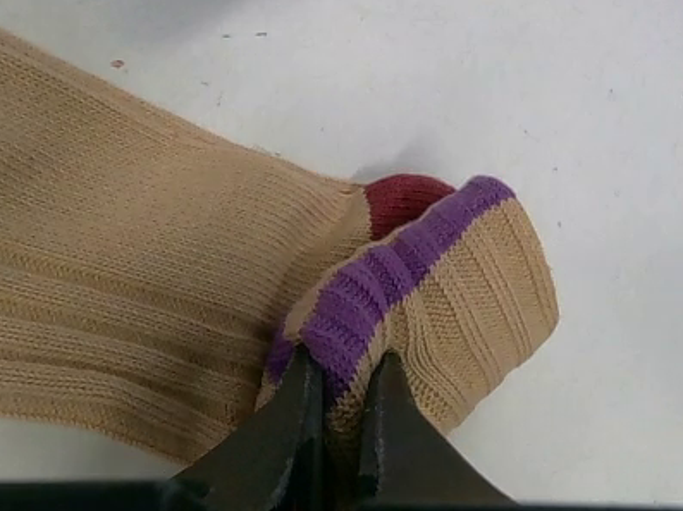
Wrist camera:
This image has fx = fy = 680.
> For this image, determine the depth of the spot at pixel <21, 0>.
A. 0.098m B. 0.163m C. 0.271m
B
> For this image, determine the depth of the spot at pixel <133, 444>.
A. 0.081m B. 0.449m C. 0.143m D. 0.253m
C
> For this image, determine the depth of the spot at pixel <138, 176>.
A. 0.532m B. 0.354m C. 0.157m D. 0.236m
C
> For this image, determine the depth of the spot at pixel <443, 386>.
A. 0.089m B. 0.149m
B
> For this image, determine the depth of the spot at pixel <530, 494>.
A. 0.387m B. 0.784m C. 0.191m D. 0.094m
C
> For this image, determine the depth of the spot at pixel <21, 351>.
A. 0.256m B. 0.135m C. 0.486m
B
